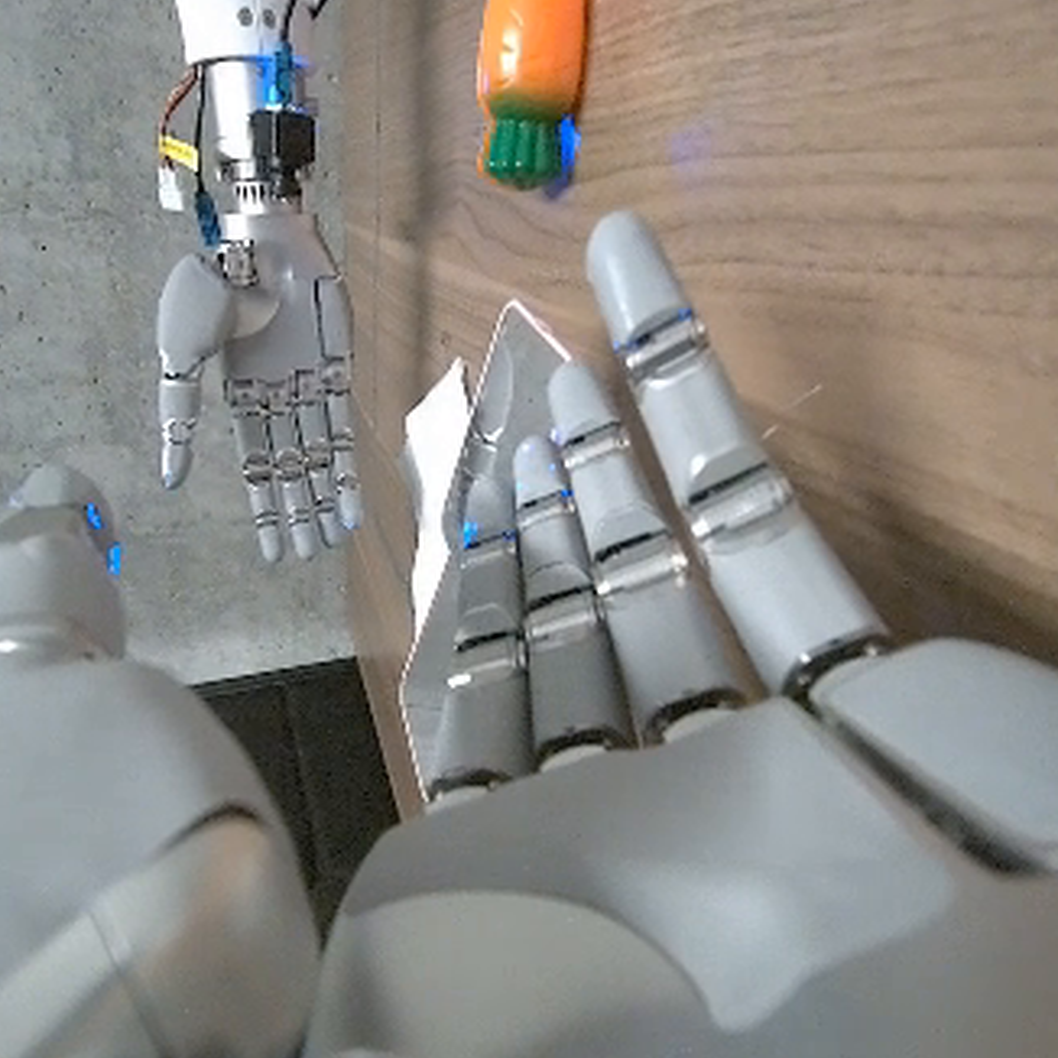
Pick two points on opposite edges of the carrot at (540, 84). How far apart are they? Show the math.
Physical size ≈ 3.9 cm
Opposite edges: (478, 84), (582, 84)
Size in the image = 582 - 478 = 104 px
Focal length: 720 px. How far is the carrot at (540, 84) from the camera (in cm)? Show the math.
Depth = focal length * physical size / size in the image = 720 * 3.9 / 104 = 27.0 cm
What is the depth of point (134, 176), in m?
0.79
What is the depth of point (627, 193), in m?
0.25
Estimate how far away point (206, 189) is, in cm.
44.5
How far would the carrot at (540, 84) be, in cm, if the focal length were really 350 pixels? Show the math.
Depth = focal length * physical size / size in the image = 350 * 3.9 / 104 = 13.1 cm
